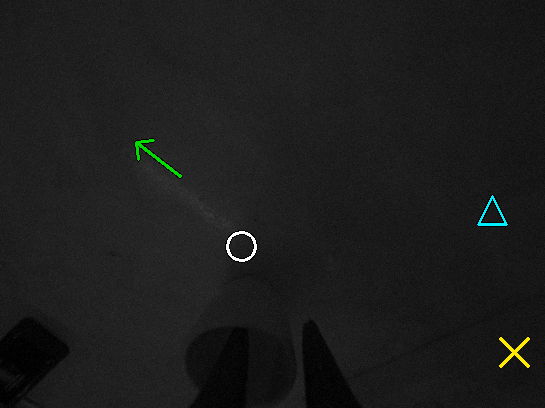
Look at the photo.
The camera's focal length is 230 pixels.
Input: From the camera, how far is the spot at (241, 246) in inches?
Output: 4.5 in
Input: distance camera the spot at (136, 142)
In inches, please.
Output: 4.1 in
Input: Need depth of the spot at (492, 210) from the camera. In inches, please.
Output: 4.0 in
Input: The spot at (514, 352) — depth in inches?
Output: 4.2 in
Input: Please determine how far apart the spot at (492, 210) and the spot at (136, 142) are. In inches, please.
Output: 6.3 in
